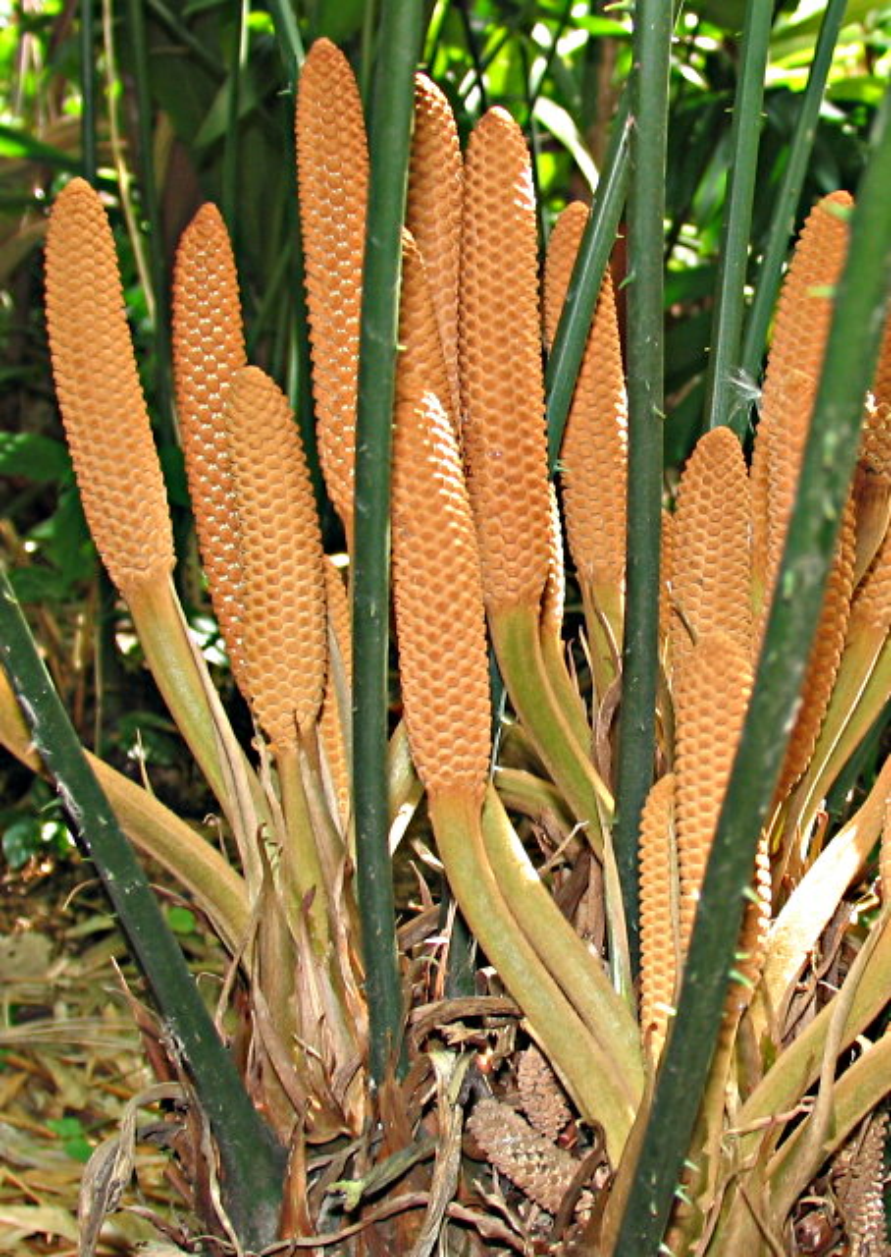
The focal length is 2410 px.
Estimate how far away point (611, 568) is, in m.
0.764
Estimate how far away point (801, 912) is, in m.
0.707
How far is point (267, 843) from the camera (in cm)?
73.9
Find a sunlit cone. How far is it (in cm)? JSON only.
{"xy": [332, 252], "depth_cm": 70.3}
